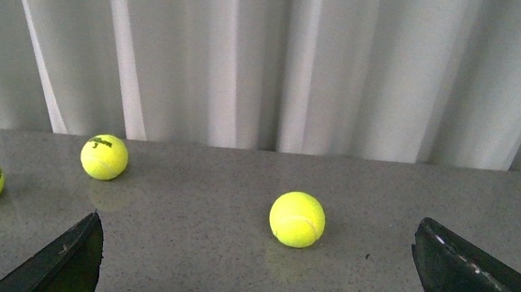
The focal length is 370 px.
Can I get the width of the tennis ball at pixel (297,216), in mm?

67 mm

